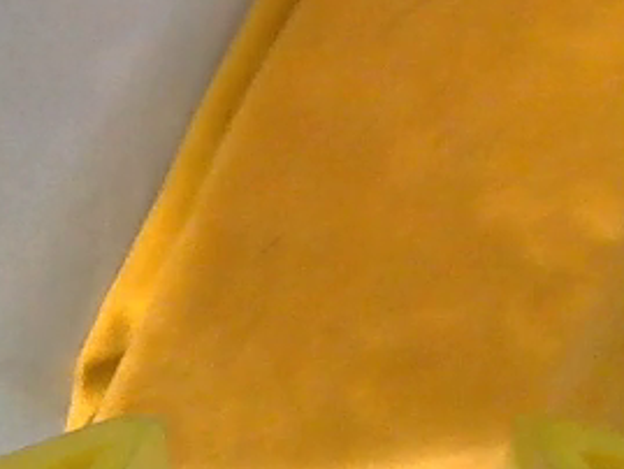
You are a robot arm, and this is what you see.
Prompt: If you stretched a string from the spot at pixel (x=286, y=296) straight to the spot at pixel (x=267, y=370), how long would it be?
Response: Best guess: 15 millimetres.

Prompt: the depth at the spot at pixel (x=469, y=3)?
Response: Somewhere near 174 millimetres.

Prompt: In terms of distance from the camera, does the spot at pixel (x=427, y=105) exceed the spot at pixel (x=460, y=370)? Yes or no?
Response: No.

